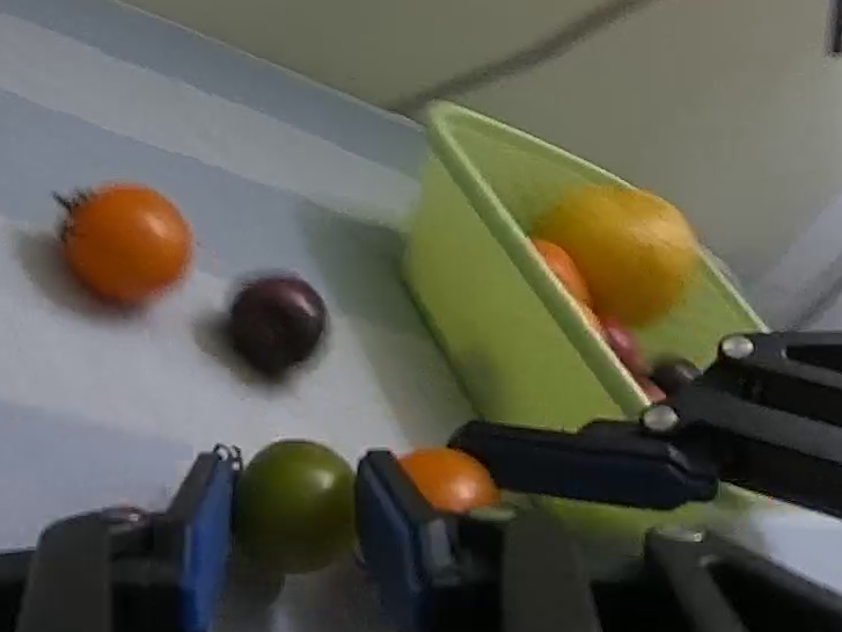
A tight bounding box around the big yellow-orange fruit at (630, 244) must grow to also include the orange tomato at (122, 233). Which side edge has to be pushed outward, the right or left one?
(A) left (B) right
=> A
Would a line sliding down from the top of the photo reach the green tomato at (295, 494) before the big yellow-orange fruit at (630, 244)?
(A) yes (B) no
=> B
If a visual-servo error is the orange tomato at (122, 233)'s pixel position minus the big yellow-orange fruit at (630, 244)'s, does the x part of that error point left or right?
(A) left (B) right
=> A
